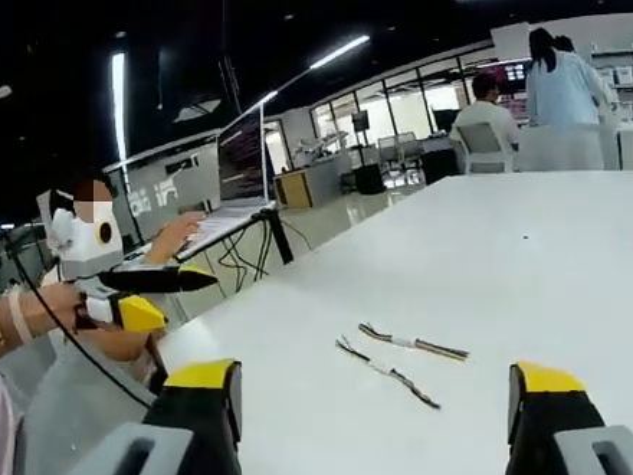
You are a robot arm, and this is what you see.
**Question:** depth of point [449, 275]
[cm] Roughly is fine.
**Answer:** I'd estimate 46 cm.

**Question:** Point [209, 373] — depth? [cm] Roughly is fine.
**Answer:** Point [209, 373] sits about 10 cm away.

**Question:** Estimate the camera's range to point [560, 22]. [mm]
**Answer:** Estimated at 2724 mm.

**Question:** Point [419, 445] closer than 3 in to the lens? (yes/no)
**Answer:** No

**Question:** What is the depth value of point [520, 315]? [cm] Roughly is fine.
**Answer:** Depth: 30 cm.

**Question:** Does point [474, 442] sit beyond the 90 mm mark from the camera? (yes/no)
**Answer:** Yes

